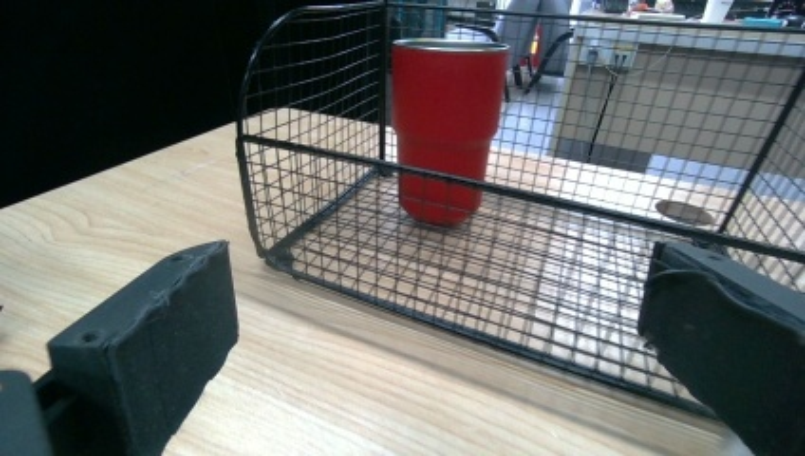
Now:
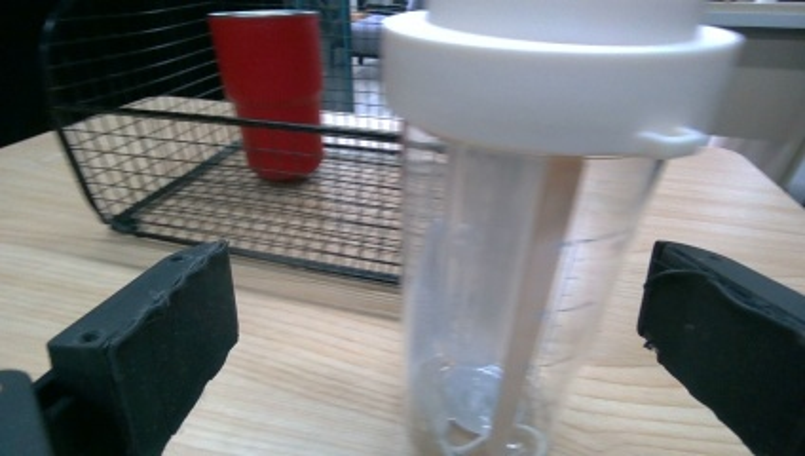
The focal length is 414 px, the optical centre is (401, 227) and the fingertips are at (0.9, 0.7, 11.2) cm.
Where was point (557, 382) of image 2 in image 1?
out of view
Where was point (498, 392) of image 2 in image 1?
out of view
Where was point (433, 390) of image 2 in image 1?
out of view
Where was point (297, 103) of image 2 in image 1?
[466, 149]
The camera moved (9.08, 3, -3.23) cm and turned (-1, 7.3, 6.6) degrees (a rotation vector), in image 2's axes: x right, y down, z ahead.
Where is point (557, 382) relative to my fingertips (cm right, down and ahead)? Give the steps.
Same point in image 1: out of view, so can't triangulate
Depth ≈ 20.4 cm
Right of the camera = (x - centre x) × depth / focal length = (557 - 401) × 20.4 / 414 = 7.7 cm
Down from the camera = (y - centre y) × depth / focal length = (382 - 227) × 20.4 / 414 = 7.6 cm
Offset = (right, down, depth) - fingertips = (7.7, 7.6, 20.4) - (0.9, 0.7, 11.2) = (6.8, 6.9, 9.2) cm
Between the fingers? no
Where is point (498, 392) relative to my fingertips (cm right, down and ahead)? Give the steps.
Same point in image 1: out of view, so can't triangulate
Depth ≈ 15.3 cm
Right of the camera = (x - centre x) × depth / focal length = (498 - 401) × 15.3 / 414 = 3.6 cm
Down from the camera = (y - centre y) × depth / focal length = (392 - 227) × 15.3 / 414 = 6.1 cm
Offset = (right, down, depth) - fingertips = (3.6, 6.1, 15.3) - (0.9, 0.7, 11.2) = (2.7, 5.4, 4.1) cm
Between the fingers? no
